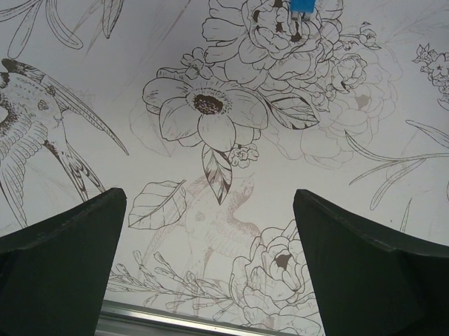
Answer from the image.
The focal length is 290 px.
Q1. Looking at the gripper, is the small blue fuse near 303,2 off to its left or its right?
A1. right

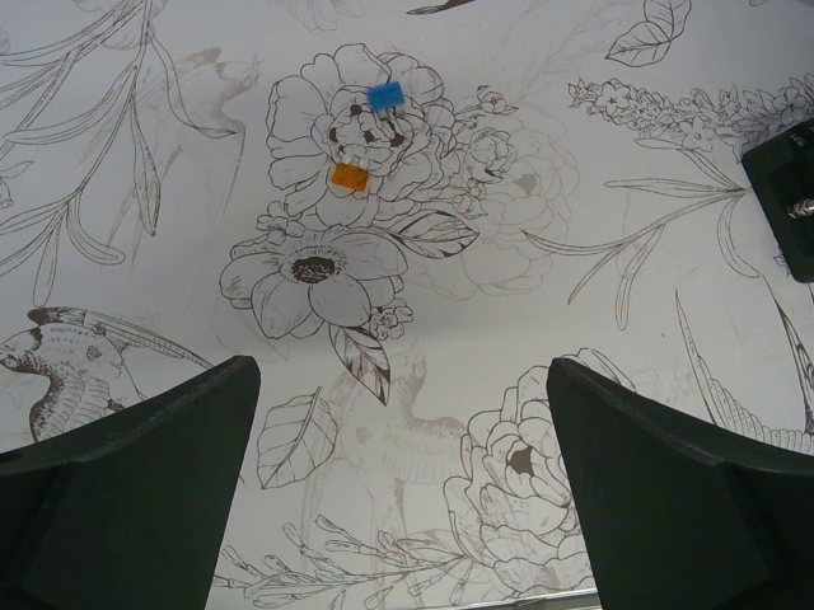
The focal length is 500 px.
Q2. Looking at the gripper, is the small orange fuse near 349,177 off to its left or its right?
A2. left

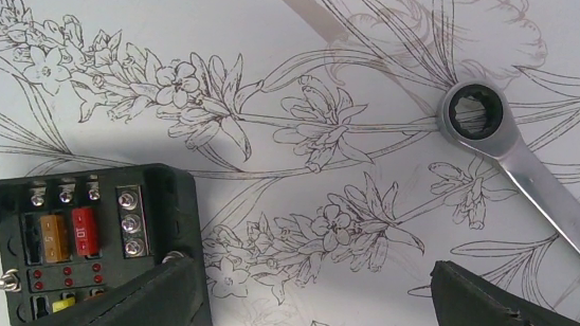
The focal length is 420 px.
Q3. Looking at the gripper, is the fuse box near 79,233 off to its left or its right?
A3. left

